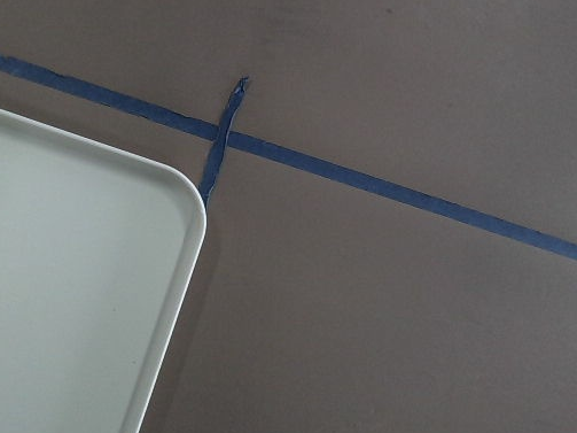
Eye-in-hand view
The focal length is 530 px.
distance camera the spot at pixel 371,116 The camera is separated from the spot at pixel 371,116 by 34.0 centimeters.
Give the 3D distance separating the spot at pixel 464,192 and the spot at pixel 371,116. In the real scene, the spot at pixel 464,192 and the spot at pixel 371,116 are separated by 7.8 centimeters, point to point.
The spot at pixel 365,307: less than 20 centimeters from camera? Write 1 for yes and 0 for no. 0
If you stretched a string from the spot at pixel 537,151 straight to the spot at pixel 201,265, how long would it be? The straight-line distance between the spot at pixel 537,151 and the spot at pixel 201,265 is 23.3 centimeters.
